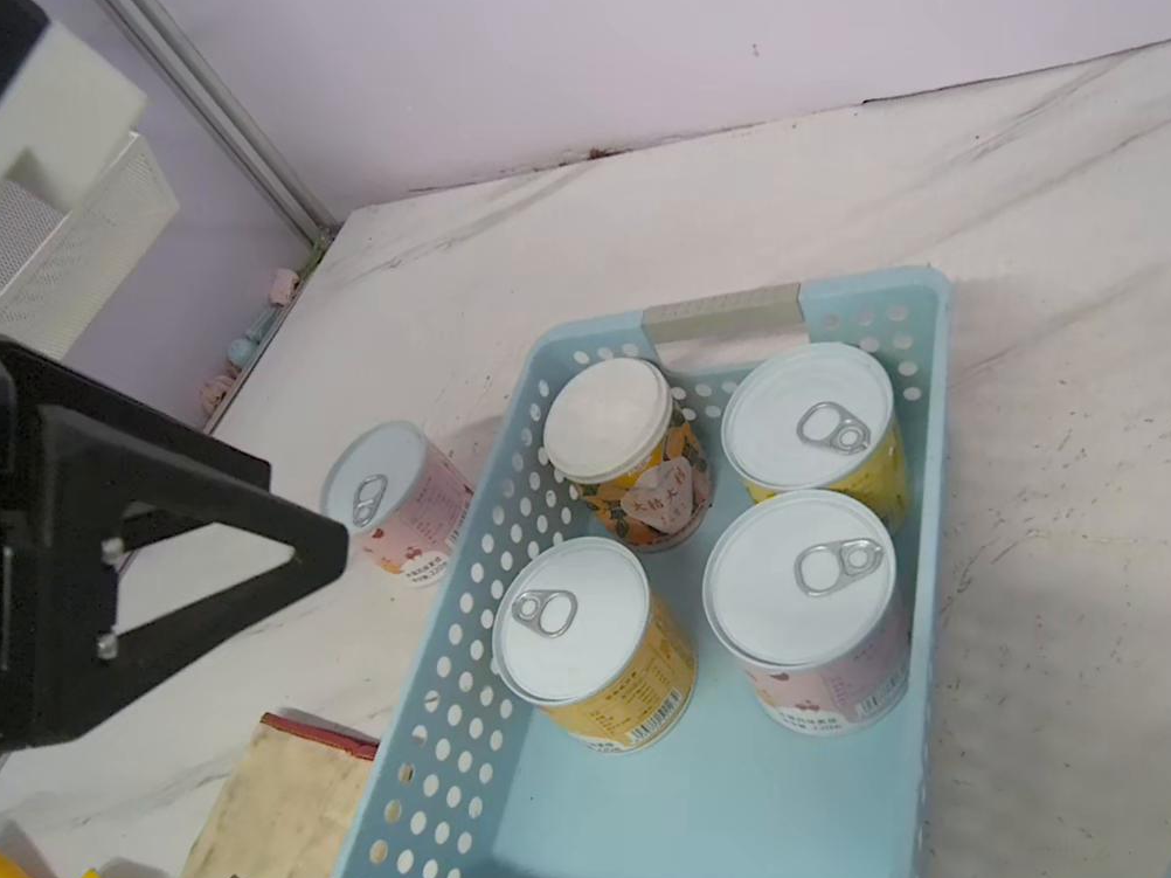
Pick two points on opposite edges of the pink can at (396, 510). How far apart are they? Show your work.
Actual span ~ 6.8 cm
Opposite edges: (360, 548), (447, 458)
Apparent span = sqrt((447 - 360)**2 + (548 - 458)**2) = 125 px
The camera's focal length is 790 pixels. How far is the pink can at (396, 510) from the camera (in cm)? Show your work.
Depth = focal length * actual span / apparent span = 790 * 6.8 / 125 = 43.0 cm
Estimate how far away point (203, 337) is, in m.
0.778
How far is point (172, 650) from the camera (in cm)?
18.8
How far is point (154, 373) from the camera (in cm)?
74.1
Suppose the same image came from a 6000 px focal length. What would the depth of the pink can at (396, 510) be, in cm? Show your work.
Depth = focal length * actual span / apparent span = 6000 * 6.8 / 125 = 326.4 cm
